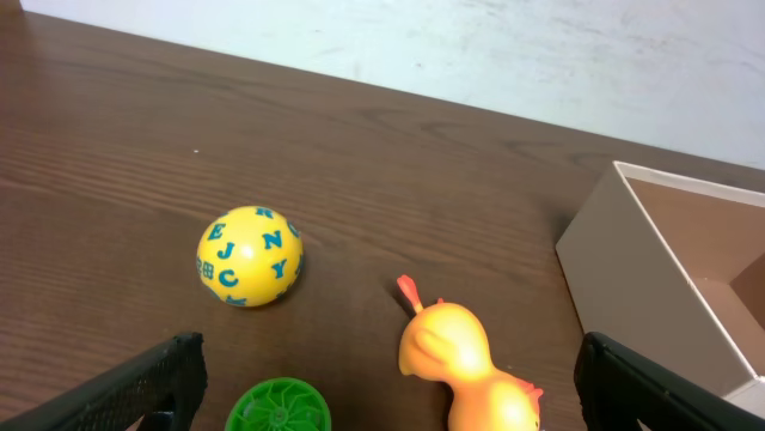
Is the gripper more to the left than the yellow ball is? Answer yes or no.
no
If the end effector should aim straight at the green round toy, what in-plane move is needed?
0.052 m left; 0.103 m down
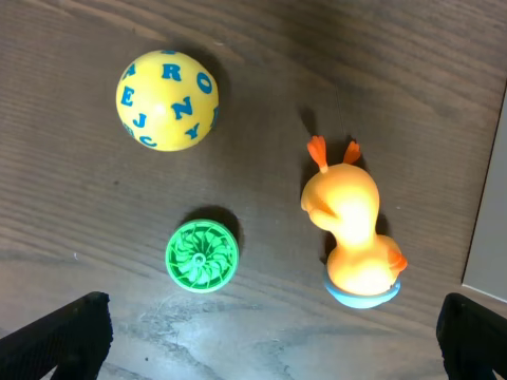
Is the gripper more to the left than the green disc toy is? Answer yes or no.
no
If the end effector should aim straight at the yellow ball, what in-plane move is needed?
0.060 m left; 0.038 m up
